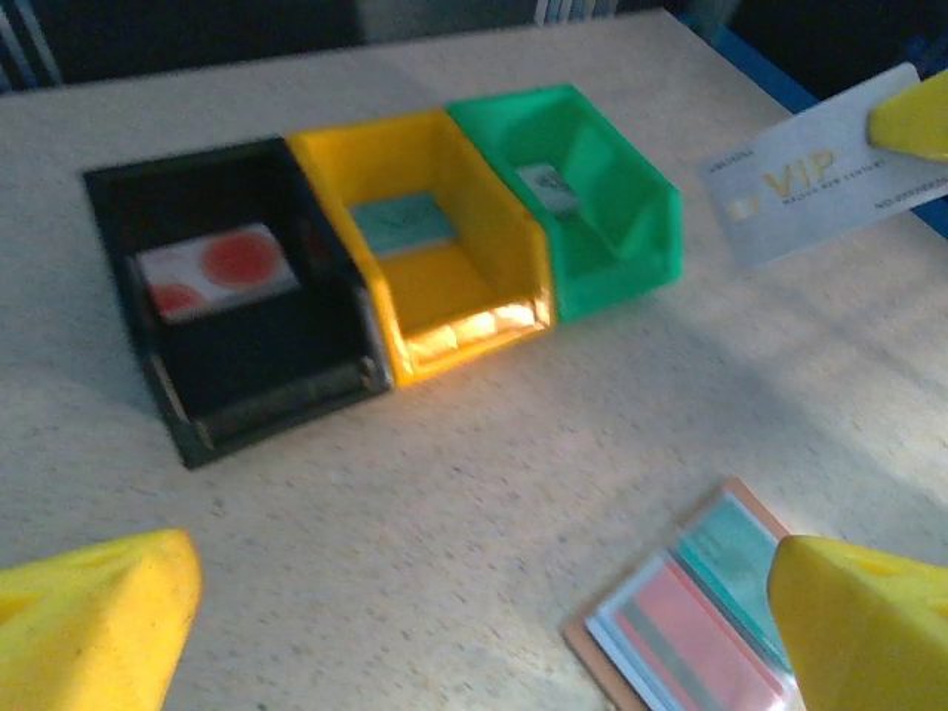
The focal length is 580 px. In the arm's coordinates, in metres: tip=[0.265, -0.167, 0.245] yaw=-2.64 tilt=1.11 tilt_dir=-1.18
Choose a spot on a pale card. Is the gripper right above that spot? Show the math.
Pale card: pixel (808, 185)
Where the gripper would land: (388, 700)
Offset right in the picture ≈ 0.150 m
Offset up in the picture ≈ 0.178 m
Picture right, in the arm's axes = (cos(yaw), sin(yaw)) = (cos(-2.64), sin(-2.64)) = (-0.877, -0.481)
Picture up, in the arm's axes = (-sin(yaw), cos(yaw)) = (0.481, -0.877)
Move = offset right × picture right + offset up × picture up = 0.150 × (-0.877, -0.481) + 0.178 × (0.481, -0.877) = (-0.046, -0.228) m
Goal = tip + move = (0.265, -0.167) + (-0.046, -0.228) = (0.219, -0.395) m
Length of the move = √((-0.046)² + (-0.228)²) = 0.233 m
Lined up (within 0.02 m)? 0.233 ≥ 0.02, so no
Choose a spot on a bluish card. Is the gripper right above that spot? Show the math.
Bluish card: pixel (403, 222)
Where the gripper would land: (388, 700)
Offset right in the picture ≈ -0.019 m, after correcting for the viewing angle (in raw pixels, the point is right of the landing spot)
Offset up in the picture ≈ 0.317 m
Picture right, in the arm's axes = (cos(yaw), sin(yaw)) = (cos(-2.64), sin(-2.64)) = (-0.877, -0.481)
Picture up, in the arm's axes = (-sin(yaw), cos(yaw)) = (0.481, -0.877)
Move = offset right × picture right + offset up × picture up = -0.019 × (-0.877, -0.481) + 0.317 × (0.481, -0.877) = (0.169, -0.269) m
Goal = tip + move = (0.265, -0.167) + (0.169, -0.269) = (0.434, -0.436) m
Length of the move = √(0.169² + (-0.269)²) = 0.318 m
Lined up (within 0.02 m)? 0.318 ≥ 0.02, so no
